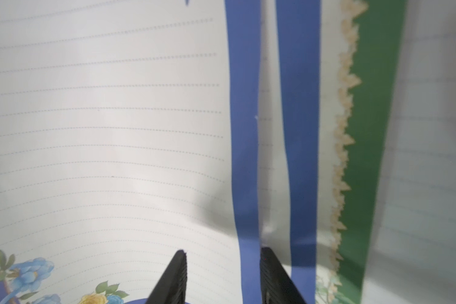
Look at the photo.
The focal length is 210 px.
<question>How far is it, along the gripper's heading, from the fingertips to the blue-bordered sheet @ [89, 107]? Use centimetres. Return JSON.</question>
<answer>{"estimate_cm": 3}</answer>
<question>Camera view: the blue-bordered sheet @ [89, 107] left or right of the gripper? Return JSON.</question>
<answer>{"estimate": "left"}</answer>
